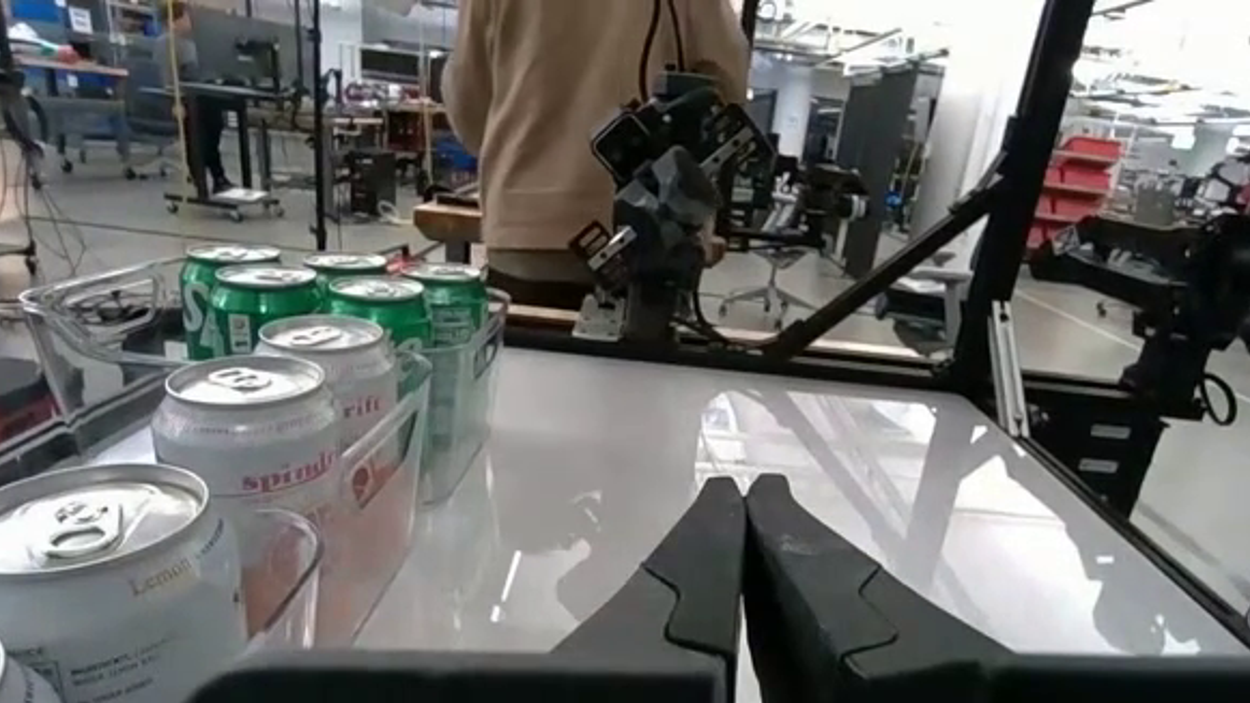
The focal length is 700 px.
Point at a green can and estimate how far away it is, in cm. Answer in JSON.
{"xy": [263, 293], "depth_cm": 40.6}
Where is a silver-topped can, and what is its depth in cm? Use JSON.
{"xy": [341, 342], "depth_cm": 33.3}
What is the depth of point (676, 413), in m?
0.635
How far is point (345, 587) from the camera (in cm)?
32.3
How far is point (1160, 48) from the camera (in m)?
3.687
